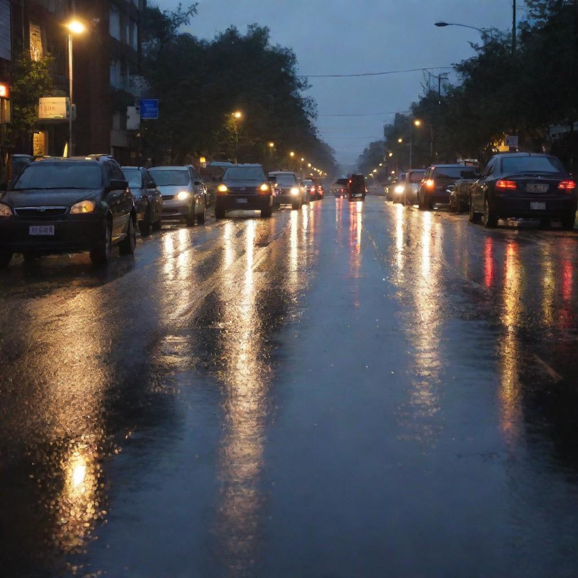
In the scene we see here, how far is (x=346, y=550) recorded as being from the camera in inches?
160

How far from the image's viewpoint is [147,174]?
1036 inches

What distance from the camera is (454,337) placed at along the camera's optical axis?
30.5ft

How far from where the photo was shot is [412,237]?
2319cm

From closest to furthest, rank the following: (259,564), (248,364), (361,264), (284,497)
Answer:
(259,564)
(284,497)
(248,364)
(361,264)

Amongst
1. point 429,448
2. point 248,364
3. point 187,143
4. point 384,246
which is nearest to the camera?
point 429,448

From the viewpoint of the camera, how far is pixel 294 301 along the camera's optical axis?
11789 mm

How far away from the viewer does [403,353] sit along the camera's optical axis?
8.47 meters

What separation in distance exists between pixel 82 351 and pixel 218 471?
12.5 feet

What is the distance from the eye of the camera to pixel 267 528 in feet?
14.2

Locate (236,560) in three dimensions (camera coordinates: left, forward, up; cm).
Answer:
(19, 396, -100)

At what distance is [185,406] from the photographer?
6613mm

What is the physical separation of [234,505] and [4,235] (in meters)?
12.3

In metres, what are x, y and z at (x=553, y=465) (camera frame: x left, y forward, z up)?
(-1.32, 5.33, -0.88)

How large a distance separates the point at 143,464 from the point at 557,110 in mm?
36250

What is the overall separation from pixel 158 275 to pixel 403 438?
9677 millimetres

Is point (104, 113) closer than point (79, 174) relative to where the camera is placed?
No

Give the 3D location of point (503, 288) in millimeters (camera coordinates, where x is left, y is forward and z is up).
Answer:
(-2638, 13148, 3)

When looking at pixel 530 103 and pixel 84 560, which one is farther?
pixel 530 103

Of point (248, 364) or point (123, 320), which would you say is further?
point (123, 320)

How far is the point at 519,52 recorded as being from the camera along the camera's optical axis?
165 feet

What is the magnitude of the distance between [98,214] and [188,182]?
1403 cm

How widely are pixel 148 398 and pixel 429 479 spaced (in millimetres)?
2427
